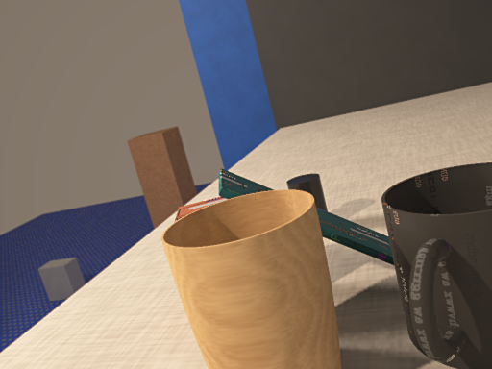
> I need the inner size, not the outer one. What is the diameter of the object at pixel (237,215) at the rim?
roughly 7.4 centimetres
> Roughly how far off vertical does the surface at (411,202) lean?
roughly 0 degrees
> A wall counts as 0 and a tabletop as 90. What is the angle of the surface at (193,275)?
roughly 1 degree
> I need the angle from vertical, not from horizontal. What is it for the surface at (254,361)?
roughly 5 degrees
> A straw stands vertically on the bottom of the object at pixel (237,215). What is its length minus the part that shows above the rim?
roughly 9.2 centimetres
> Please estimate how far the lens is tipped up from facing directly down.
roughly 78 degrees
